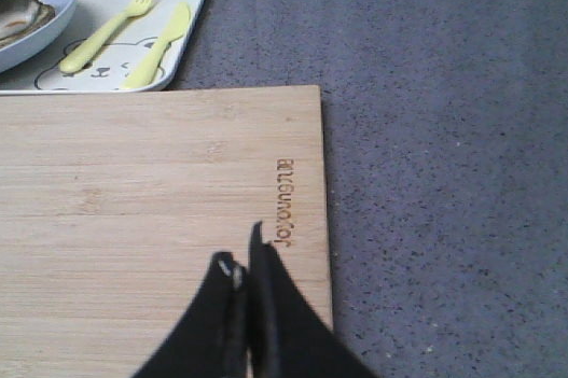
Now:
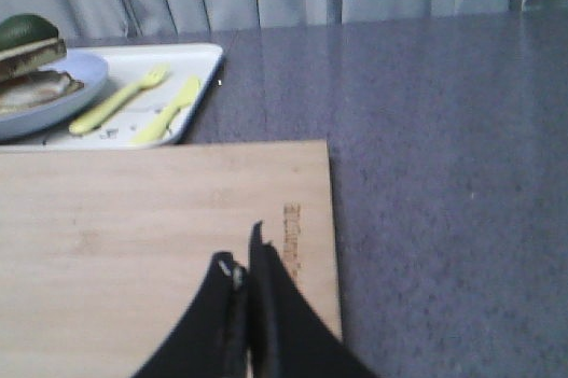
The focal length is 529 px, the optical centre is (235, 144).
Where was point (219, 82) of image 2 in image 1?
[209, 9]
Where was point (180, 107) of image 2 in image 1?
[171, 41]
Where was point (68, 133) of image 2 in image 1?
[59, 72]
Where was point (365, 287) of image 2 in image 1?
[353, 242]
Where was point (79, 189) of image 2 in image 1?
[76, 140]
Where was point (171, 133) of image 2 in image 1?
[164, 72]
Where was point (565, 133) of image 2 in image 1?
[554, 72]
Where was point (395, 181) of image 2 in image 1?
[384, 128]
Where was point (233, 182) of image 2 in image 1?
[228, 134]
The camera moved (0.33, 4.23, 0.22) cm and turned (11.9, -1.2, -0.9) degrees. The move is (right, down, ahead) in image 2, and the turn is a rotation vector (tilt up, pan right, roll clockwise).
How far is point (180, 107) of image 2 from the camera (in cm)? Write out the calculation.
In image 1: (171, 41)
Lens distortion: small
With the camera's turn undone = (171, 41) rotated by (-11.9, 1.2, 0.9) degrees = (184, 151)
Disparity in y = 151 - 107 = 44 px
Pixels from centre = 151 - 144 = 7 px
Depth = (focal length · move down - pixels from centre · move ahead) / disparity = (529 · 4.23 - 7 · 0.22) / 44 = (2237.67 - 1.54) / 44 = 2236.13 / 44 = 50.8 cm
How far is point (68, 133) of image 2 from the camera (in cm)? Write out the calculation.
In image 1: (59, 72)
Lens distortion: small
With the camera's turn undone = (59, 72) rotated by (-11.9, 1.2, 0.9) degrees = (73, 180)
Disparity in y = 180 - 133 = 47 px
Pixels from centre = 180 - 144 = 36 px
Depth = (focal length · move down - pixels from centre · move ahead) / disparity = (529 · 4.23 - 36 · 0.22) / 47 = (2237.67 - 7.92) / 47 = 2229.75 / 47 = 47.4 cm
